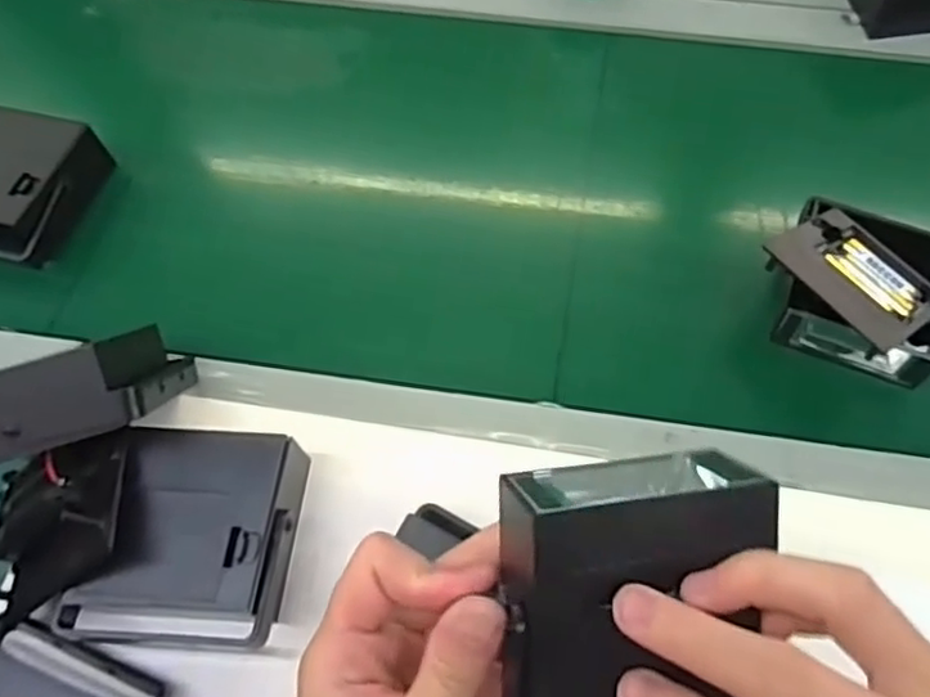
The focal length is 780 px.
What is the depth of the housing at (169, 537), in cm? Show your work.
Opposite edges: (58, 600), (282, 598)
Physical span ≈ 10.7 cm
Apparent span = √((282 - 58)² + (600 - 598)²) = 224 px
Depth = focal length × physical span / apparent span = 780 × 10.7 / 224 = 37.3 cm
